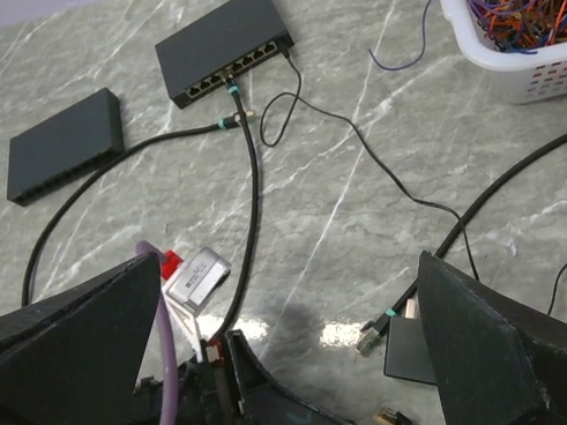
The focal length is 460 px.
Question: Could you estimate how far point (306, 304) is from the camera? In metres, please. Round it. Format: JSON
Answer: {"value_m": 0.40}

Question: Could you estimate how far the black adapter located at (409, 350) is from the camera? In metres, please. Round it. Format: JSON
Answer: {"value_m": 0.32}

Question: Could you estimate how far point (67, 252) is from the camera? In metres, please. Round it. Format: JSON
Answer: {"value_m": 0.53}

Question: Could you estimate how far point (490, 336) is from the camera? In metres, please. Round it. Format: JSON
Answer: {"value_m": 0.09}

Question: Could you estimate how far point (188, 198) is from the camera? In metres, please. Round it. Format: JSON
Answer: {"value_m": 0.50}

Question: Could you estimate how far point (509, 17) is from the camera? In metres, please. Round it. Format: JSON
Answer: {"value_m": 0.35}

